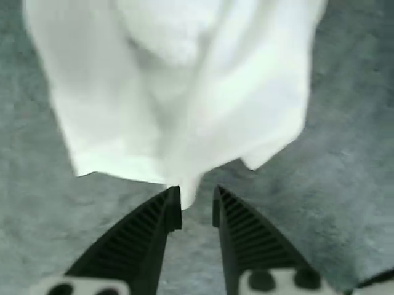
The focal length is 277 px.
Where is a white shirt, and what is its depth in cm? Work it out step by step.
Location: (184, 92)
Edge pixels: (52, 104), (307, 104)
Span in pixels = 307 − 52 = 255 px
True span ≈ 17.7 cm
Depth = focal length × true span / span in pixels = 277 × 17.7 / 255 = 19.2 cm
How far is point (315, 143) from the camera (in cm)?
19.7
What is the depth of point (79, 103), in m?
0.20
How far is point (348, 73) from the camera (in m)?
0.18
